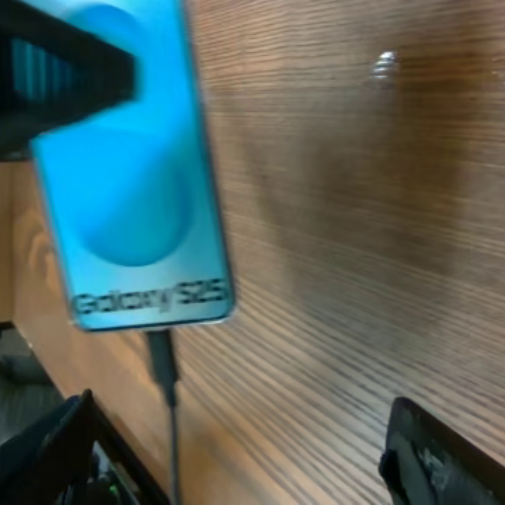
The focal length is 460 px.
The side of the gripper that the cyan phone at pixel (125, 162) is on is the left.
The TCP, moving up or down in the tool frame to center on the cyan phone at pixel (125, 162), needs to go 31 mm up.
The fingertips would draw even with the cyan phone at pixel (125, 162) after a forward move of 94 mm.
